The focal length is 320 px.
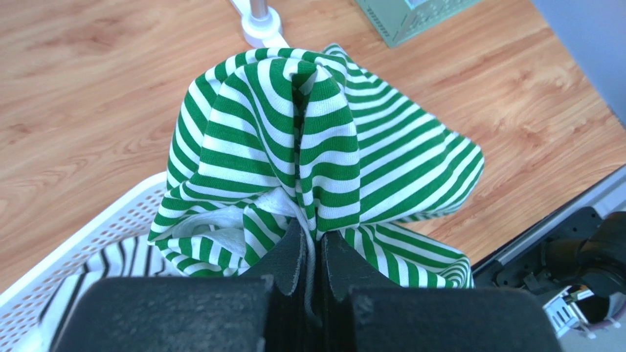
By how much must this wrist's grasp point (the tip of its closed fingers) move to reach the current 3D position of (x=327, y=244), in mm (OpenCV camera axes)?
(4, 2, -48)

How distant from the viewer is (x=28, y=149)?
1.372 ft

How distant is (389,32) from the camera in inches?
19.12

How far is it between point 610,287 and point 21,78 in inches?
30.72

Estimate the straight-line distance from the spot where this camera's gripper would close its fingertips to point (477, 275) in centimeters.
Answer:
39.2

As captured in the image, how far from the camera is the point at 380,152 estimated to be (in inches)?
5.54

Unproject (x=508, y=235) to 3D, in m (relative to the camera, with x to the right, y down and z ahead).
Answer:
(0.282, 0.084, 0.463)

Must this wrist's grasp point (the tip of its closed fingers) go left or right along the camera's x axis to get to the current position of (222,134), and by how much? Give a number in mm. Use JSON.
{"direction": "left", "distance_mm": 35}

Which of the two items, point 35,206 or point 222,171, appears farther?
point 35,206

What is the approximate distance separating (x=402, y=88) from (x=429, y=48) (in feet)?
0.295

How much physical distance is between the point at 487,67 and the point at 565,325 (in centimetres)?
40.3

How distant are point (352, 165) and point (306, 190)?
0.019 m

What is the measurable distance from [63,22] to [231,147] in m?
0.525

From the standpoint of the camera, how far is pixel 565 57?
0.539 metres

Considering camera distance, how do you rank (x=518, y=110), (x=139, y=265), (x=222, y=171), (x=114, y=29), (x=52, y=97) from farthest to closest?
(x=518, y=110) → (x=114, y=29) → (x=52, y=97) → (x=139, y=265) → (x=222, y=171)

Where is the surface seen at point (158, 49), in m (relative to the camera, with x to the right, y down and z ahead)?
(-0.235, -0.191, 0.465)

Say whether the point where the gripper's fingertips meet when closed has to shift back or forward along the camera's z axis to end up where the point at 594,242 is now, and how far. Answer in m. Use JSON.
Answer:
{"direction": "forward", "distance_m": 0.202}

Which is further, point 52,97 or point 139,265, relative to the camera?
point 52,97

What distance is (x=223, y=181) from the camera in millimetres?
126

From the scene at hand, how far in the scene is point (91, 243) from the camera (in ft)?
1.113

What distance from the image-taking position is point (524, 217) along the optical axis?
1.548ft

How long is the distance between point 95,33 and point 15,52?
0.106m

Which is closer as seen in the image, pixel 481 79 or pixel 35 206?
pixel 35 206

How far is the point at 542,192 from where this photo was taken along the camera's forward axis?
483 millimetres

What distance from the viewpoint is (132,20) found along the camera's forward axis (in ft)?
1.543

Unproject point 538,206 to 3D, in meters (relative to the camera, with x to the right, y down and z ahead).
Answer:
(0.336, 0.041, 0.478)

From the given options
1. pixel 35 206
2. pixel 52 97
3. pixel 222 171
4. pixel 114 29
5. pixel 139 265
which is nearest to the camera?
pixel 222 171
